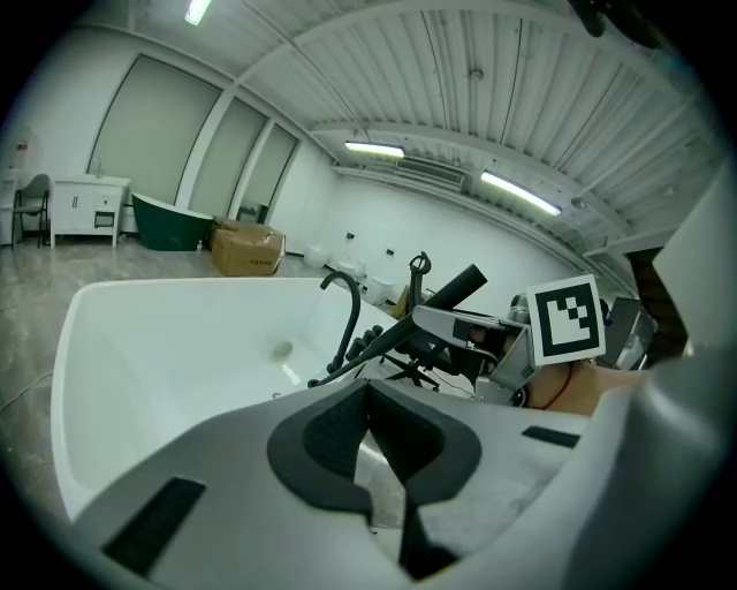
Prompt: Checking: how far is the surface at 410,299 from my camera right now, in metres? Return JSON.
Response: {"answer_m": 1.252}

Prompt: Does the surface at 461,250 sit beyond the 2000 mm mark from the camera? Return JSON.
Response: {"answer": true}

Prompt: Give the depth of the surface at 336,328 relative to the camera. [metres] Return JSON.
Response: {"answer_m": 1.272}

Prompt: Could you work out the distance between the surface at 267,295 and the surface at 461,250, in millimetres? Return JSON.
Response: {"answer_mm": 3412}

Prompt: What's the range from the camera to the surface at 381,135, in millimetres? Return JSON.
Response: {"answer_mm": 2369}

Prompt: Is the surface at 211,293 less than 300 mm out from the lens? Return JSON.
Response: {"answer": false}

